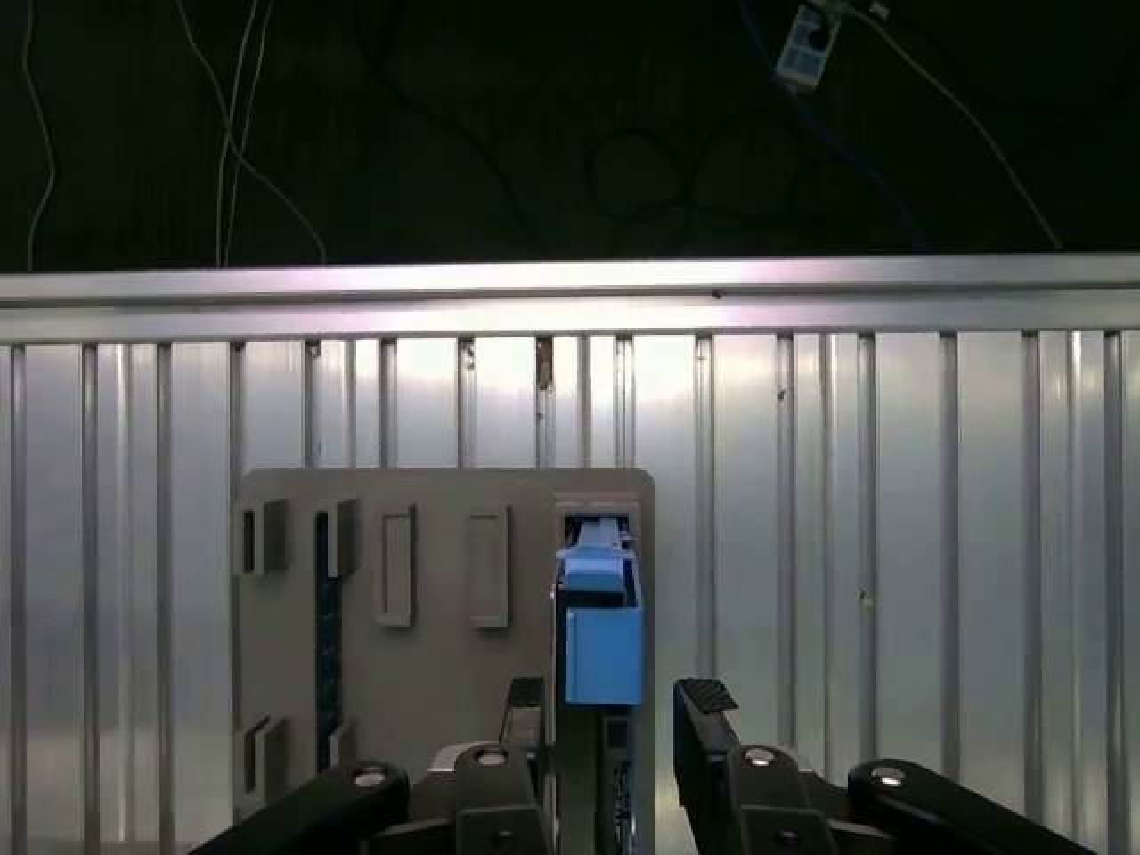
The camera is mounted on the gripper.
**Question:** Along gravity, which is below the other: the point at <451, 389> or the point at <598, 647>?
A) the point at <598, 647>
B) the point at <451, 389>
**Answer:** B)

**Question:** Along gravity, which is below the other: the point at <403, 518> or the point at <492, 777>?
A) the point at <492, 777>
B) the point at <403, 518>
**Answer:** B)

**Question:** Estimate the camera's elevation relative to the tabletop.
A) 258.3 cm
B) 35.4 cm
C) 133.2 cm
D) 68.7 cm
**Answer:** B)

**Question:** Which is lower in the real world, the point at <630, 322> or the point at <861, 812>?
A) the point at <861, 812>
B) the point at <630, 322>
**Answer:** B)

